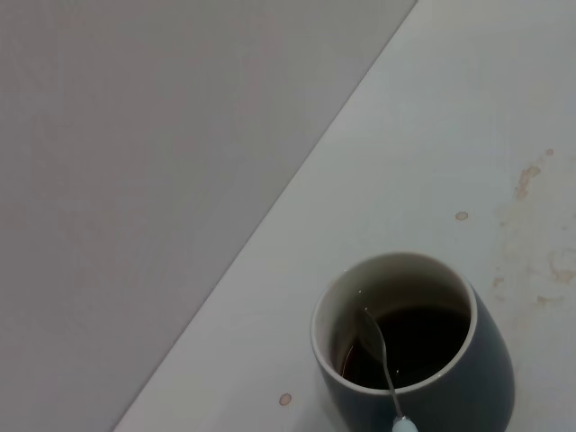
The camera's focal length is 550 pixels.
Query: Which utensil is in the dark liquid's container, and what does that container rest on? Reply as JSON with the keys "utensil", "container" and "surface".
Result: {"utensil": "spoon", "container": "cup", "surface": "white surface"}
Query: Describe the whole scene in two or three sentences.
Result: A dark grey cup holding a dark liquid and a spoon sits on a white surface. Brownish stains and drip marks are scattered on the surface, mostly to the right. A plain greyish area fills the upper left, meeting the white surface along a diagonal line.
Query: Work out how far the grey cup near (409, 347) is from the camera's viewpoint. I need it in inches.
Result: 12.5 inches
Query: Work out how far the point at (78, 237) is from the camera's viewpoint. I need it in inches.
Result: 13.7 inches
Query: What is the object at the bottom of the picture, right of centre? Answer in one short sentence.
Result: It is a dark grey cup with a pale inside.
